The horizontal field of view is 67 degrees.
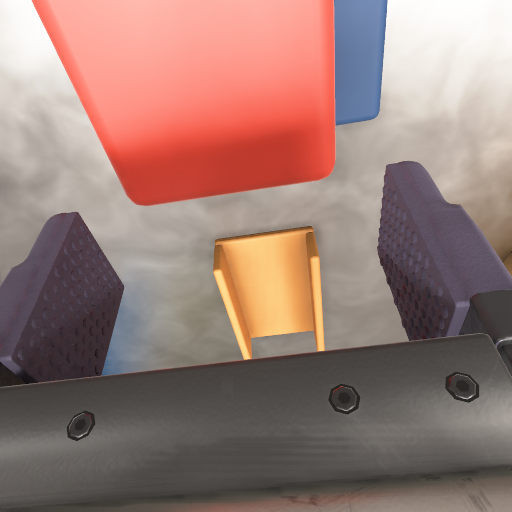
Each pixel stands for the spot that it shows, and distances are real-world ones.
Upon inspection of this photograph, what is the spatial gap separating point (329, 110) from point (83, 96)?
0.085 meters

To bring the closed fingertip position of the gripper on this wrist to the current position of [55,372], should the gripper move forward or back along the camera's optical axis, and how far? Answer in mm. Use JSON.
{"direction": "back", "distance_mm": 31}

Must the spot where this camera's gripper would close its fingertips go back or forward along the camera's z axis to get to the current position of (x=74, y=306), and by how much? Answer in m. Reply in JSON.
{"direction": "back", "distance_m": 0.020}

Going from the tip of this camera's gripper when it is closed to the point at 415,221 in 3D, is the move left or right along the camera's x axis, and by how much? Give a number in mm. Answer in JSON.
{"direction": "right", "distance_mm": 45}

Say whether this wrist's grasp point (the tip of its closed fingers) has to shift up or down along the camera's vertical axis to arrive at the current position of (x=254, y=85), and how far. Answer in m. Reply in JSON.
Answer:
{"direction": "up", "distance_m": 0.049}

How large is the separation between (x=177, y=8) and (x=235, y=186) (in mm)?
65

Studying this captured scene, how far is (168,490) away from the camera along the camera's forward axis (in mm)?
56

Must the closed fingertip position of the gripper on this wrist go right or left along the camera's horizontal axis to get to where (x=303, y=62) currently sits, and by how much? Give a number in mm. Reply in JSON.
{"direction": "right", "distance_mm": 21}

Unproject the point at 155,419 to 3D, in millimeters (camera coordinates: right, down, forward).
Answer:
(-16, 26, 63)

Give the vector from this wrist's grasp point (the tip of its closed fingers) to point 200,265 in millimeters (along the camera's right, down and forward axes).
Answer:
(-48, 17, 249)

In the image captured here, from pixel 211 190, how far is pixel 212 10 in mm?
65

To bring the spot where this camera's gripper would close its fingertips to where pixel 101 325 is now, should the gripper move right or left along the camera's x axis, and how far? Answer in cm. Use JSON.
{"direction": "left", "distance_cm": 4.4}

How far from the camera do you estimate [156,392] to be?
0.217ft

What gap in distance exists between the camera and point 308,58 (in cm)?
12.4

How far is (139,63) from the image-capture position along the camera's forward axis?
12.4 centimetres

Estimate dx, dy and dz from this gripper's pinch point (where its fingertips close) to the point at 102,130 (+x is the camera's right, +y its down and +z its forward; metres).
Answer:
(-0.049, -0.038, 0.009)

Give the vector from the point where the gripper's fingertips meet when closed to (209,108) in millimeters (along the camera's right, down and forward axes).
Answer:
(-10, -44, 4)

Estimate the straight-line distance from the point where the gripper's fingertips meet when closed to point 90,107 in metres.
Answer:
0.067

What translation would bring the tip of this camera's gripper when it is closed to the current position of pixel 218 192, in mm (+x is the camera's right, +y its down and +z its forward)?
(-10, -19, 30)

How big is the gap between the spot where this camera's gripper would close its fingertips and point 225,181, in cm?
3.5
